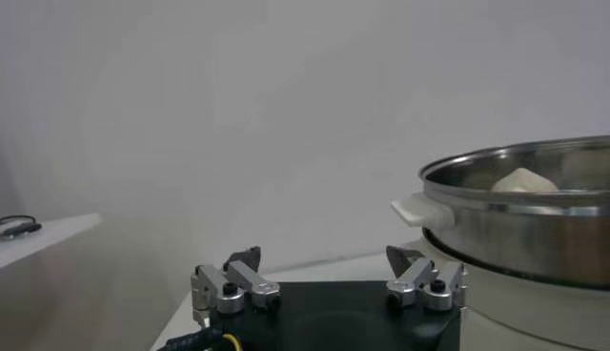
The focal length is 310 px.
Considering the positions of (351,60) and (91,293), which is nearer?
(351,60)

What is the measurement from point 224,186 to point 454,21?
1.899 ft

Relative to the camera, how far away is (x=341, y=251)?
69.8 centimetres

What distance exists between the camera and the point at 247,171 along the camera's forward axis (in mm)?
665

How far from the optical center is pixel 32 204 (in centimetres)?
66.6

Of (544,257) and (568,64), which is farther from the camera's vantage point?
(568,64)

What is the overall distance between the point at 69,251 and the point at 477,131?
0.92 metres

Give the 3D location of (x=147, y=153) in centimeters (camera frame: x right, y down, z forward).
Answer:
(-33.8, -5.3, 65.5)

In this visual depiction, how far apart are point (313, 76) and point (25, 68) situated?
577 mm

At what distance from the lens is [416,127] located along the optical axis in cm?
65.7

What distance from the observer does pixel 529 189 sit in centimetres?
37.8

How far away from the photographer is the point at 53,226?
0.53m

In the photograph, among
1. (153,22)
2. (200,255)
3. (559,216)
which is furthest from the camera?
(200,255)

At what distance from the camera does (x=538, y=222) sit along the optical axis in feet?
0.78

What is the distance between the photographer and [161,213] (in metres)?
0.68

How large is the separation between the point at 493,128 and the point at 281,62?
0.46 m

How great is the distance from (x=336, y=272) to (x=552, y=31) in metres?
0.65

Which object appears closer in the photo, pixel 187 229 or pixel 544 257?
pixel 544 257

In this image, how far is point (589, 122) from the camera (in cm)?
65.5

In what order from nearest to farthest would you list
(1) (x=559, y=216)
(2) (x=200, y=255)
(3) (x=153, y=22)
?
(1) (x=559, y=216) < (3) (x=153, y=22) < (2) (x=200, y=255)

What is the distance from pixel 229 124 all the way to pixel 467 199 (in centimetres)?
49.6

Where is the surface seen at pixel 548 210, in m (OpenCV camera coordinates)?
(0.179, 0.024, 0.231)

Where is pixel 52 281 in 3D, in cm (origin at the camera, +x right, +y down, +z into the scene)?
(-57.1, 23.1, 69.4)
